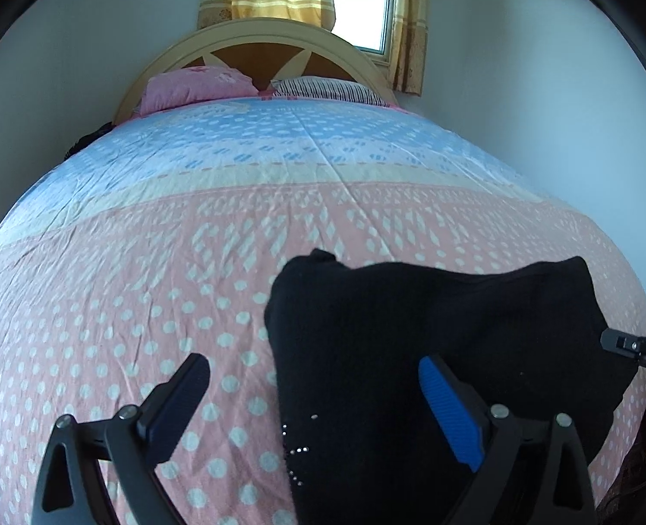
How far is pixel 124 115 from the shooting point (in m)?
1.13

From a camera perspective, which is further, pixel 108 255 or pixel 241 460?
pixel 108 255

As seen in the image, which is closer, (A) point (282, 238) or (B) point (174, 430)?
(B) point (174, 430)

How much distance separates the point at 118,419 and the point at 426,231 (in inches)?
10.70

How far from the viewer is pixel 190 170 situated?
0.32 metres

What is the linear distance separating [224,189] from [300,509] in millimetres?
298

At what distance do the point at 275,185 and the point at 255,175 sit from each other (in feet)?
0.13

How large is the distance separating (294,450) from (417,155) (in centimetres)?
53.6

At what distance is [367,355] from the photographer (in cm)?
9.6

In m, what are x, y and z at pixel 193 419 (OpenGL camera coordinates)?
(-0.064, -0.077, -0.102)

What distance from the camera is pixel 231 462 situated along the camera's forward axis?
0.09m

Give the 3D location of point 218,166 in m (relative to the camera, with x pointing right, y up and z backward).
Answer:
(-0.144, 0.136, -0.332)

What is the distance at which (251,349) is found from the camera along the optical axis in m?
0.14

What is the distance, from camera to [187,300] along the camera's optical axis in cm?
16.2

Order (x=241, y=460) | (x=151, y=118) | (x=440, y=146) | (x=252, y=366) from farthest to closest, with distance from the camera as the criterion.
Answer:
(x=151, y=118) → (x=440, y=146) → (x=252, y=366) → (x=241, y=460)

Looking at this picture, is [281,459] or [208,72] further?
[208,72]

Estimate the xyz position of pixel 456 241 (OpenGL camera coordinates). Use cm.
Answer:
(13.5, 2.3, -24.3)

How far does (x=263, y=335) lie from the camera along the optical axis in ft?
0.49

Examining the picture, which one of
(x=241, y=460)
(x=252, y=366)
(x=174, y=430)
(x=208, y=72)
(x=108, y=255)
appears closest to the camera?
(x=174, y=430)

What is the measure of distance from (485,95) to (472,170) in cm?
168.6

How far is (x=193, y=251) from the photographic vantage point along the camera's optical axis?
20.0 cm

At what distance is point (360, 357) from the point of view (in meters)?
0.10

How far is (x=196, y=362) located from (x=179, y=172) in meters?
0.32
